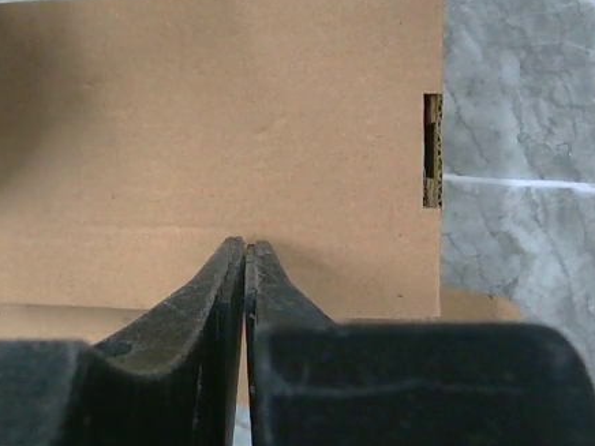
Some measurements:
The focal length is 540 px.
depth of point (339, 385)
about 0.033 metres

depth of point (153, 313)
about 0.093 metres

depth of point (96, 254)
about 0.155 metres

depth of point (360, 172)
about 0.143 metres

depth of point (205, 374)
about 0.074 metres

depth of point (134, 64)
about 0.147 metres

